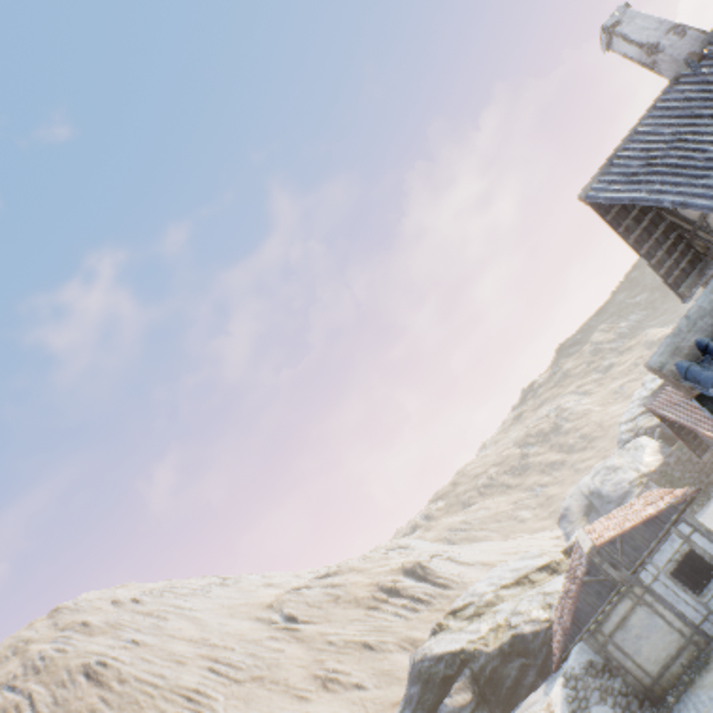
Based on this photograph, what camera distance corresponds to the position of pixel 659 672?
72.4 feet

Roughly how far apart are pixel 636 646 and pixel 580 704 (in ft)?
9.50

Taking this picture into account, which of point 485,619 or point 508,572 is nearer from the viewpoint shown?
point 485,619

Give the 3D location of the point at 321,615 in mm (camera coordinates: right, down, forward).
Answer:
(-4109, 27759, 69064)

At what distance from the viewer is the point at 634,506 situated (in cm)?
2958

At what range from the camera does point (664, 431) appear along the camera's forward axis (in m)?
44.4

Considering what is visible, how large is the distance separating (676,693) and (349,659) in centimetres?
4318

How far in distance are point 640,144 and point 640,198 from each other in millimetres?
1928

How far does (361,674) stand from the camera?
56590 mm

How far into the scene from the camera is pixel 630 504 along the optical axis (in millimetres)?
31834

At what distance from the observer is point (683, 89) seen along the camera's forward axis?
1383 cm

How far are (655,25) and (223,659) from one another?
67440 mm

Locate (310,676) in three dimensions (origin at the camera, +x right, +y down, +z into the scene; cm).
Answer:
(-452, 2896, 5882)

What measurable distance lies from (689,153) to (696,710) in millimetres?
16449

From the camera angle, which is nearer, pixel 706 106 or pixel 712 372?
pixel 712 372

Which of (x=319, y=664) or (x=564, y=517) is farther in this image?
(x=319, y=664)

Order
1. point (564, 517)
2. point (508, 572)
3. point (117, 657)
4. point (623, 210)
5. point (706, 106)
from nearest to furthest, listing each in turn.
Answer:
point (706, 106)
point (623, 210)
point (508, 572)
point (564, 517)
point (117, 657)

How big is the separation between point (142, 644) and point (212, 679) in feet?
48.0

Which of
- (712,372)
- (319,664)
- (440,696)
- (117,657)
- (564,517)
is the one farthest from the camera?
(117,657)

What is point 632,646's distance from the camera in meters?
22.4

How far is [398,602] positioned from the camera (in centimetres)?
6508

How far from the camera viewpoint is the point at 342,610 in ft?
226

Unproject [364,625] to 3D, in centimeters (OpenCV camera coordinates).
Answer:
(57, 2657, 6412)
